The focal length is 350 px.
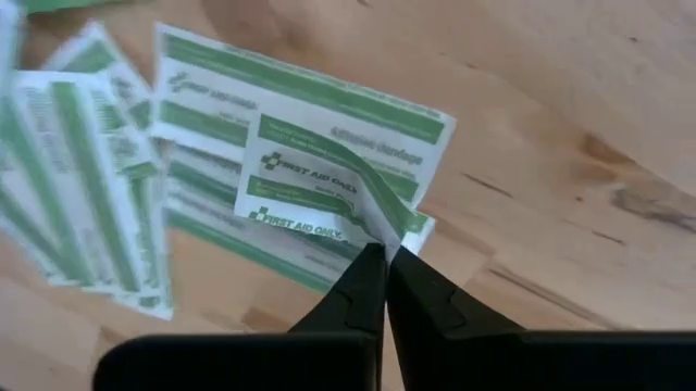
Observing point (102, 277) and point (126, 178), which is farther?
point (102, 277)

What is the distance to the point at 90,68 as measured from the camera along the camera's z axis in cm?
10.8

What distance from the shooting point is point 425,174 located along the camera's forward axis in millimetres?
109

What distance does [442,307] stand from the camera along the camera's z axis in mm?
66

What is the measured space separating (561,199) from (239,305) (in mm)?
125

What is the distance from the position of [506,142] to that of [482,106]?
0.013 m

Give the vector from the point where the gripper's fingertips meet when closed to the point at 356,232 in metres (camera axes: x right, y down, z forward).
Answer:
(-0.010, -0.006, 0.012)

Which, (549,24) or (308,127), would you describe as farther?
(308,127)

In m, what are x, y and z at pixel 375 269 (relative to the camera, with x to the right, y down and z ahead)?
(0.005, 0.018, 0.084)

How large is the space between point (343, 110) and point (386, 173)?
0.023m

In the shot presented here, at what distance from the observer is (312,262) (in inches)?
5.13

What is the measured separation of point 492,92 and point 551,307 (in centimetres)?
7.9

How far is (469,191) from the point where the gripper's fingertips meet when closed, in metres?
0.032

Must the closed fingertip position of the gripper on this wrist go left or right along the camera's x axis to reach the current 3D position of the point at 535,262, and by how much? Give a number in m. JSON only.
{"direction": "right", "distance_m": 0.049}

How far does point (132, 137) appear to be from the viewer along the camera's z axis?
117 mm

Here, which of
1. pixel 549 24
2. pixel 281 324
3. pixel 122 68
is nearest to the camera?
pixel 549 24

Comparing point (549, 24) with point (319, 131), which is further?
point (319, 131)

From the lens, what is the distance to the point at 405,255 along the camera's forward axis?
3.71 inches

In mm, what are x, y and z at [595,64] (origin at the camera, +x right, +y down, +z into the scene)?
(61, -34, 89)

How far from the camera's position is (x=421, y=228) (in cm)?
11.7

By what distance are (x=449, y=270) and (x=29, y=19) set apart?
0.499 feet

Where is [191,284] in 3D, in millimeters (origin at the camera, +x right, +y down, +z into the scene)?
(-67, 36, 145)

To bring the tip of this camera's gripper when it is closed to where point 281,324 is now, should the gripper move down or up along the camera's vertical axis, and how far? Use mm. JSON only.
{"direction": "down", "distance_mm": 35}

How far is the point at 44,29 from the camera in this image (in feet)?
0.343

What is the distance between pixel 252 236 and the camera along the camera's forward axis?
12.9 centimetres

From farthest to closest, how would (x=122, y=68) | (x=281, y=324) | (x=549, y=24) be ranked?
1. (x=281, y=324)
2. (x=122, y=68)
3. (x=549, y=24)

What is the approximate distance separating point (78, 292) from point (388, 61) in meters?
0.167
